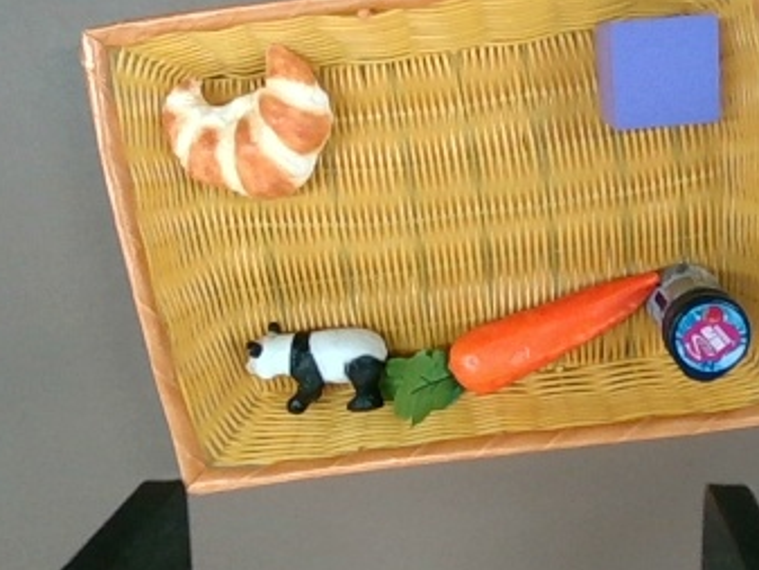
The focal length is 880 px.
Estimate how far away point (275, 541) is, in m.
0.604
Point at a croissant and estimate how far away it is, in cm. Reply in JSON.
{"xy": [255, 145], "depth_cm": 51.0}
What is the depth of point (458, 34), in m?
0.531
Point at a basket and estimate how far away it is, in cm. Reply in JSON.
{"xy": [476, 194], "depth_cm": 56.4}
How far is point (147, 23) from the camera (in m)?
0.491
